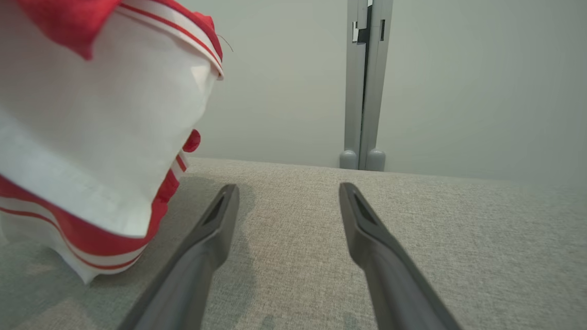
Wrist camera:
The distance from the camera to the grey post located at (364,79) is 0.505 meters.
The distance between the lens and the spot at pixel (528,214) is 0.208 meters.
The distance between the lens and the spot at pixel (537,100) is 0.452 meters.
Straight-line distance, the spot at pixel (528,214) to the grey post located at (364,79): 0.365 meters.
